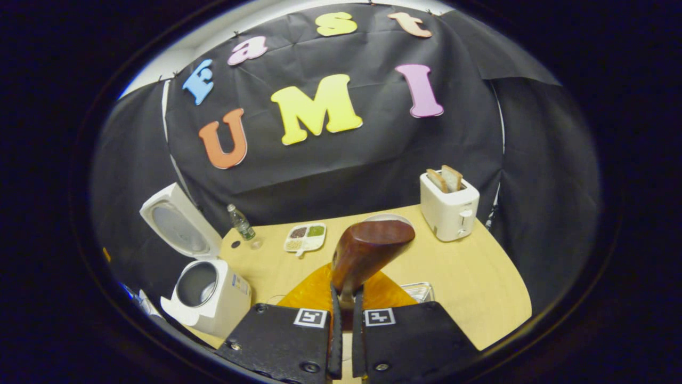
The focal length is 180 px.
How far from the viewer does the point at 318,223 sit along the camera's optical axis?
652 millimetres

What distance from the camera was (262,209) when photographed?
0.81 meters

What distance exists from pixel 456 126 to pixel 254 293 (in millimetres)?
1080

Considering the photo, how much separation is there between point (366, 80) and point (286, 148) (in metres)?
0.49

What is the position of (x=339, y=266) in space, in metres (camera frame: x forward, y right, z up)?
(0.084, -0.002, -0.043)

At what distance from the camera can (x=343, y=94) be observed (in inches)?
23.72

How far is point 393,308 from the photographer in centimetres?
6.5

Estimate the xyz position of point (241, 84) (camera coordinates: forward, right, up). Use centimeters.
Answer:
(53.7, -48.6, 60.6)

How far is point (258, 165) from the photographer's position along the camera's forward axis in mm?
720

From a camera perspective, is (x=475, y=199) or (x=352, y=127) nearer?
(x=475, y=199)

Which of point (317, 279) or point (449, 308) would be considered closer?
point (317, 279)

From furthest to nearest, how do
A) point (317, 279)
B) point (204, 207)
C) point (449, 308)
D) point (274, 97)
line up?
point (204, 207), point (274, 97), point (449, 308), point (317, 279)

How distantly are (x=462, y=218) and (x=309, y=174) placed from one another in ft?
1.99

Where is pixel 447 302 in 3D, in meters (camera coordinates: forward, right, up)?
(0.248, 0.228, -0.264)

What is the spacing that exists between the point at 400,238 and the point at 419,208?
23.45 inches

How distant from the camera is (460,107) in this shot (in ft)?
1.84

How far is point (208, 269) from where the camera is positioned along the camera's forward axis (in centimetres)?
29.8

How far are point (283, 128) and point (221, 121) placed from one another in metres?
0.35

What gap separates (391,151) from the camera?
68.4 cm

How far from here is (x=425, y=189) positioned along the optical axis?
48.5cm

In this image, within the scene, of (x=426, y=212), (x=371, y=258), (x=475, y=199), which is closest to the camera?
(x=371, y=258)

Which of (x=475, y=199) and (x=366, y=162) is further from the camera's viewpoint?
(x=366, y=162)

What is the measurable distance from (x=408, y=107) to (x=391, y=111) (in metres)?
0.08
